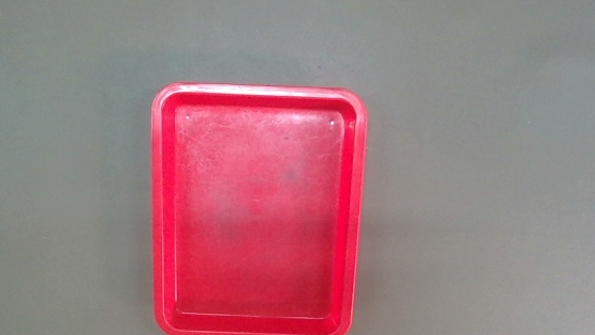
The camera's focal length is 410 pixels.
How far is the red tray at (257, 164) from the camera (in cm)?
52.4
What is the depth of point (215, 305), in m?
0.58
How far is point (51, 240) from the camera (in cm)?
56.7
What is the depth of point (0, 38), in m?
0.52
